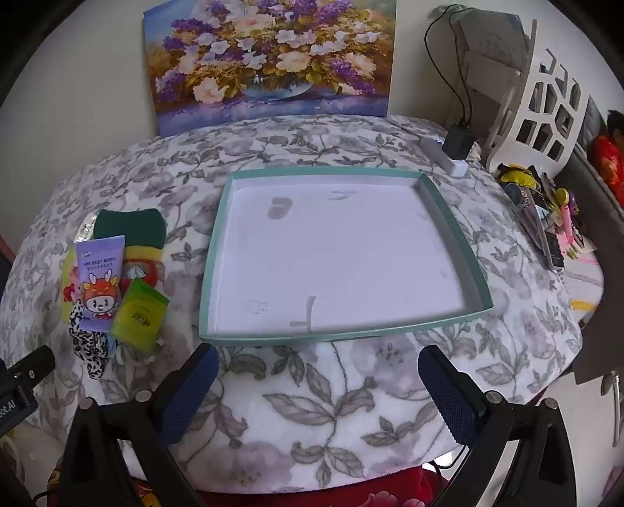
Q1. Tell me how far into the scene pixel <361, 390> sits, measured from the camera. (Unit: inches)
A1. 7.4 in

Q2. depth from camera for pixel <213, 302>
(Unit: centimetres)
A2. 22.1 cm

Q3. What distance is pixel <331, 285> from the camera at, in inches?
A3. 9.6 in

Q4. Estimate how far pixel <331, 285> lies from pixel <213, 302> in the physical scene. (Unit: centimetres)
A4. 12.0 cm

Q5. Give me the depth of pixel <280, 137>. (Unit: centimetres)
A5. 40.9 cm

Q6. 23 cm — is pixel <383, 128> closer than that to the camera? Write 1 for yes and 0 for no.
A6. 0

